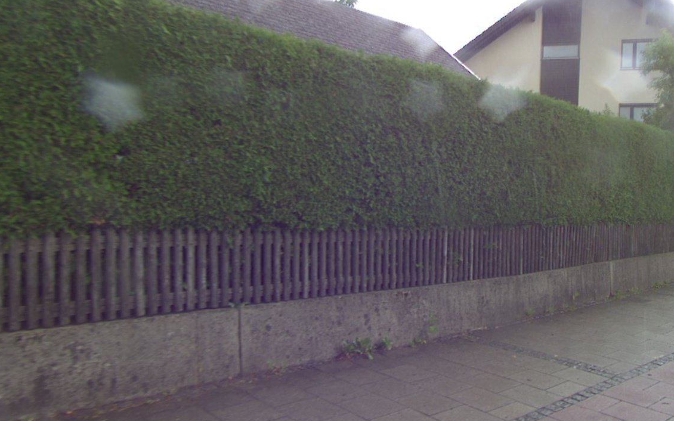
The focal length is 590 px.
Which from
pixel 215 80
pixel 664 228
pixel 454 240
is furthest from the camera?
pixel 664 228

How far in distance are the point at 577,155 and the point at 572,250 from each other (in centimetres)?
122

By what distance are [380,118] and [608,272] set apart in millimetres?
4991

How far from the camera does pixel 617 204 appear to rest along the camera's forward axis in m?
8.46

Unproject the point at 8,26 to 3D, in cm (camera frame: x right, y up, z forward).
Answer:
(-188, 102, 355)

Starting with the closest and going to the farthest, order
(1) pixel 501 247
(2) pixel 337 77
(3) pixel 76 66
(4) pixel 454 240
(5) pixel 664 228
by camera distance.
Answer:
(3) pixel 76 66 < (2) pixel 337 77 < (4) pixel 454 240 < (1) pixel 501 247 < (5) pixel 664 228

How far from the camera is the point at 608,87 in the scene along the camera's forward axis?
2726cm

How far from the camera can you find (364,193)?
16.9 ft

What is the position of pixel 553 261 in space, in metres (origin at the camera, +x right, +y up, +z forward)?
(2.76, -0.62, 7.35)

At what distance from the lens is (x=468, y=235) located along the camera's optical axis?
6.17 m

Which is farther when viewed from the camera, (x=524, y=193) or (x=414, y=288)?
(x=524, y=193)

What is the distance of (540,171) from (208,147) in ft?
14.0

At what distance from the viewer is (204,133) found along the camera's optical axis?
4211 millimetres

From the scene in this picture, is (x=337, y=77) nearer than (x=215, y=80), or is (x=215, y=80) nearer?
(x=215, y=80)

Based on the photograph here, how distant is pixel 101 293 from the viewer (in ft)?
13.2

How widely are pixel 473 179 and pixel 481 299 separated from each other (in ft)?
4.06

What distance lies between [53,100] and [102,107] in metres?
0.27

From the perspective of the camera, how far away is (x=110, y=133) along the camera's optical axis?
3858mm

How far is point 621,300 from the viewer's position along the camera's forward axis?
8.02 m

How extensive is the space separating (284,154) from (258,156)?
22 centimetres

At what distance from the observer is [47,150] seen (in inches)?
144

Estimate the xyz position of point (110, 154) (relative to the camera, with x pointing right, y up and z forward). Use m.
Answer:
(-1.47, 0.35, 3.98)

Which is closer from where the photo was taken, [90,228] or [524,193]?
[90,228]
